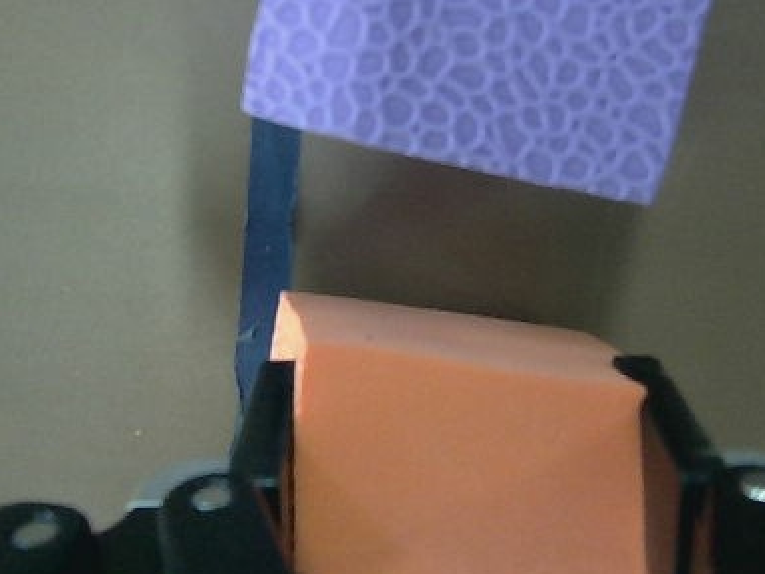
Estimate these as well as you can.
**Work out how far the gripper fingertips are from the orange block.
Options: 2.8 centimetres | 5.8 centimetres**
2.8 centimetres

